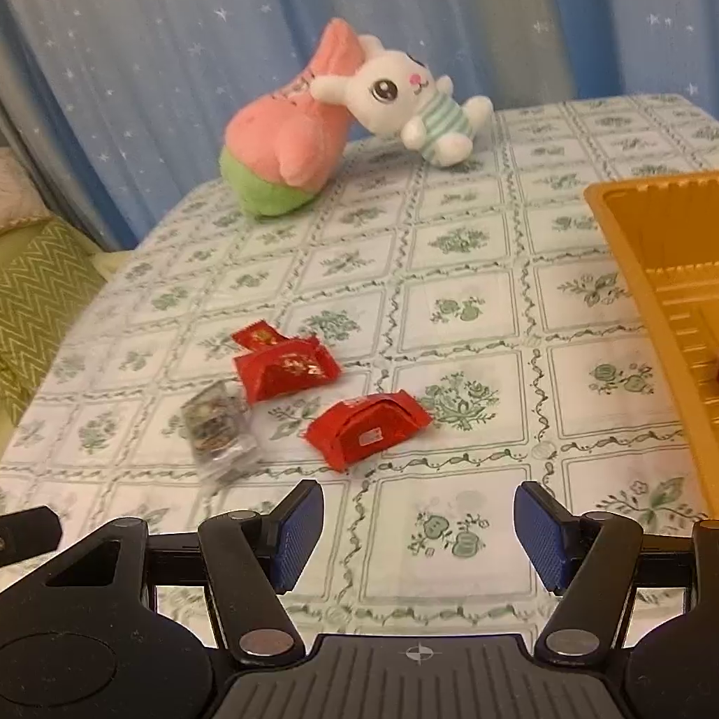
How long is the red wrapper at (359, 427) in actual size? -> 62 millimeters.
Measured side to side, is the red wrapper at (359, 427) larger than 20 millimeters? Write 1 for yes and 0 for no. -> 1
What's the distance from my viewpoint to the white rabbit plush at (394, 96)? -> 498 millimeters.
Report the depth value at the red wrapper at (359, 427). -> 284 millimeters.
